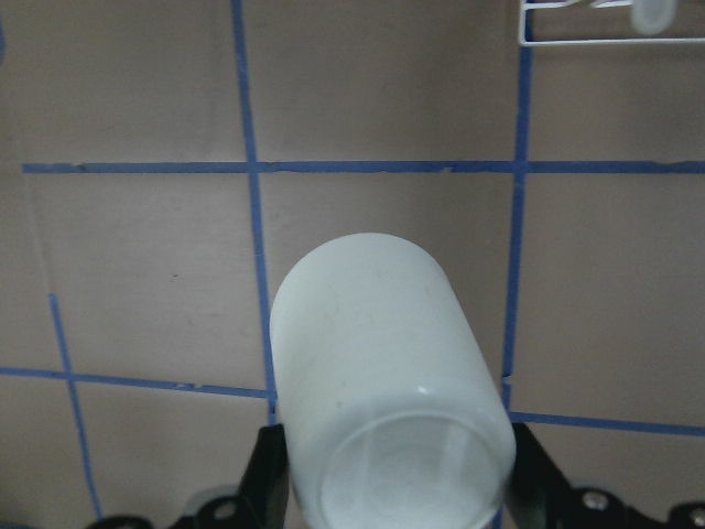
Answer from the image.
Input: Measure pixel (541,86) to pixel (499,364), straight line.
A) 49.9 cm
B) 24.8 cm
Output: B
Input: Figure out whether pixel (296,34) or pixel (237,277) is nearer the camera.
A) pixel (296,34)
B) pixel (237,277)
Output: A
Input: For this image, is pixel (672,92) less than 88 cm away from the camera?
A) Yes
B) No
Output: A
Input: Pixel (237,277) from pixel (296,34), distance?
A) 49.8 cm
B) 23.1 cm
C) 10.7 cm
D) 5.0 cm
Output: B
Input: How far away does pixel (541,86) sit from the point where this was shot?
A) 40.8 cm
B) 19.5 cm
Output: A
